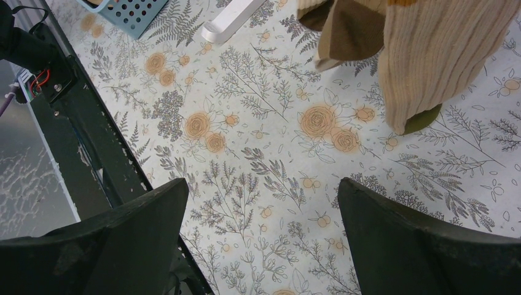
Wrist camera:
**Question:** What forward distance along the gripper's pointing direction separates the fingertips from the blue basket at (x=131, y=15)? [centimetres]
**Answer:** 36 cm

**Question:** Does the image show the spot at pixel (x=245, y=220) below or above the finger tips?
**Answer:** Below

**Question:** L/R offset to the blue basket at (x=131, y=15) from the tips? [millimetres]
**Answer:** Left 215 mm

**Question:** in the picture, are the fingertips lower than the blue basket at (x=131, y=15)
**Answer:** Yes

